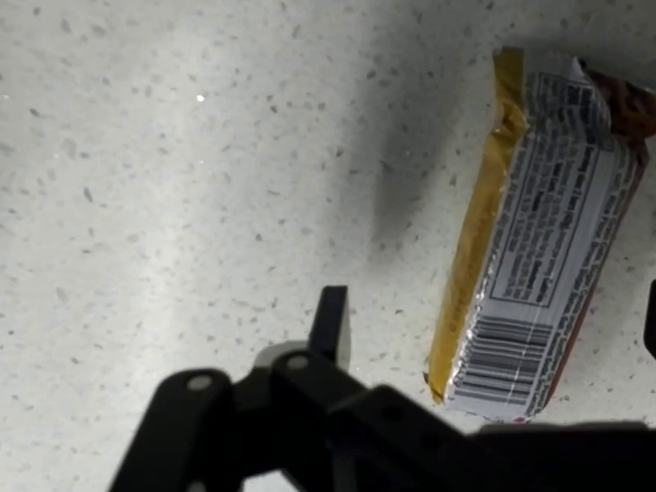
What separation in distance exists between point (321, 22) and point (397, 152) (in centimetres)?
4.4

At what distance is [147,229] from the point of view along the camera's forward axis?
0.621 feet

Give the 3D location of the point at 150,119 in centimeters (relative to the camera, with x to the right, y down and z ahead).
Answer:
(-5.3, -3.8, 17.5)

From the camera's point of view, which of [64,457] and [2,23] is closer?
[2,23]

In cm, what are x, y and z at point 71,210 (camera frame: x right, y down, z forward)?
(-8.1, -1.1, 18.8)

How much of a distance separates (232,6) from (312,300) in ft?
0.32

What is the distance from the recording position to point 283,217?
18.5 centimetres

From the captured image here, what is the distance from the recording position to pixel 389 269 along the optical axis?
0.626ft

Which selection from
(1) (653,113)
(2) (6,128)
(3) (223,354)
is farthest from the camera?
(3) (223,354)

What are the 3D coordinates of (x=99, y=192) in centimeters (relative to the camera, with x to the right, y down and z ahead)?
(-7.1, -1.7, 18.5)

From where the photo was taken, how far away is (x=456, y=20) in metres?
0.16

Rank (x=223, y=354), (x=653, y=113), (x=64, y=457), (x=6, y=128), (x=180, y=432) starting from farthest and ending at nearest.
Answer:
(x=64, y=457) → (x=223, y=354) → (x=6, y=128) → (x=653, y=113) → (x=180, y=432)

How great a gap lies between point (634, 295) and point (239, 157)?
146 millimetres

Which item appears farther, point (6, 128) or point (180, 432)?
point (6, 128)

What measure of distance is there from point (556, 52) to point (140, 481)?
15.3cm

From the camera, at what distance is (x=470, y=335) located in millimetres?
172

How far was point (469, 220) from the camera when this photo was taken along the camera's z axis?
17.4cm

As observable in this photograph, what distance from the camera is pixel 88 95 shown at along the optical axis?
17.3cm

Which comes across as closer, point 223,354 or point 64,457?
point 223,354

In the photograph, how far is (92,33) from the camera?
166mm

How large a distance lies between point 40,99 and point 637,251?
198 mm

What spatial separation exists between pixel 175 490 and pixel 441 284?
12.7cm

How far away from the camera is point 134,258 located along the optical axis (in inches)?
7.63
